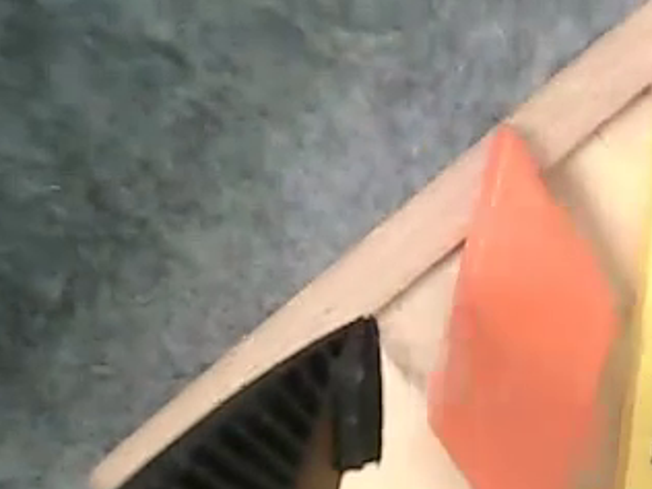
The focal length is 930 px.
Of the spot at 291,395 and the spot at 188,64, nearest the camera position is the spot at 291,395.
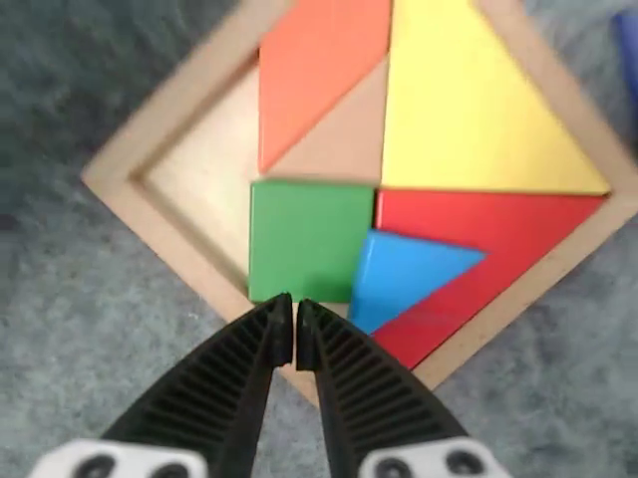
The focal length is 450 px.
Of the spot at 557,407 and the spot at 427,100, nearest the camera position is the spot at 427,100.
